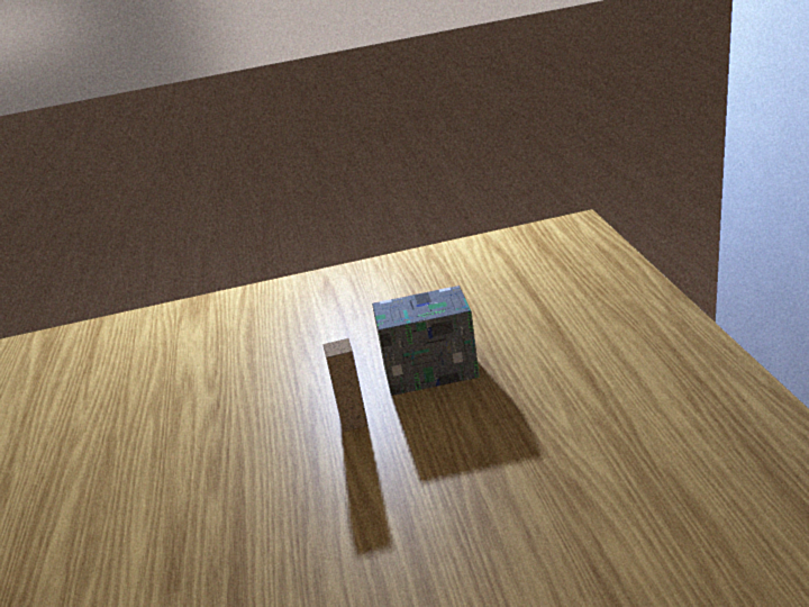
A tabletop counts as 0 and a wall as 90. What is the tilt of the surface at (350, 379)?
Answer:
Approximately 90 deg.
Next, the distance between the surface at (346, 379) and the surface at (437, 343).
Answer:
Approximately 0.088 m.
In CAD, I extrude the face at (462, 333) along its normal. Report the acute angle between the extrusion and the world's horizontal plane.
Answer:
Approximately 0 deg.
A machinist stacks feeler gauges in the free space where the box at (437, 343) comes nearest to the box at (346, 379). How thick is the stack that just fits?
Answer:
Approximately 0.028 m.
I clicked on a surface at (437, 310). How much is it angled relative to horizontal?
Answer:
Approximately 0 deg.
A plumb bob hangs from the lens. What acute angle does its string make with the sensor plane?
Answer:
Approximately 29 deg.
